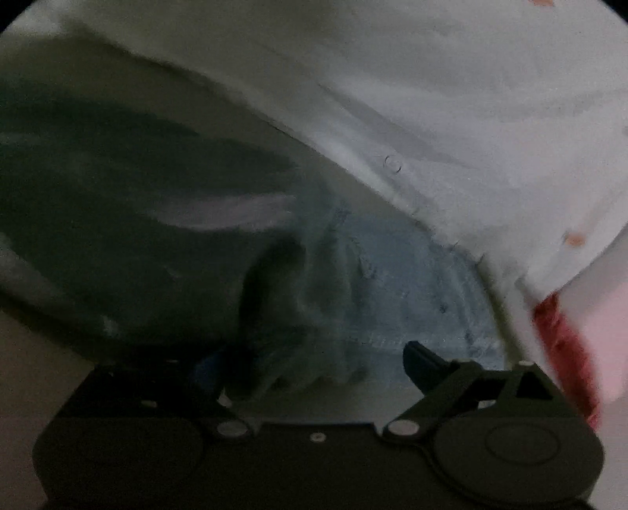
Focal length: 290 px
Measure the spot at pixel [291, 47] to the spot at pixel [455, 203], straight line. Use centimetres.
Roughly 33.9 cm in a straight line.

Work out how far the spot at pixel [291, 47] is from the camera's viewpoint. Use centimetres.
26.8 cm or so.

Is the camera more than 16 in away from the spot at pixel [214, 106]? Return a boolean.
false

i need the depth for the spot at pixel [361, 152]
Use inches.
15.0 in.

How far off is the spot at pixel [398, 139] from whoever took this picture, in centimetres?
36.1 cm from the camera.

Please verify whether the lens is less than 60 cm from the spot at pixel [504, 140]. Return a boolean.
true

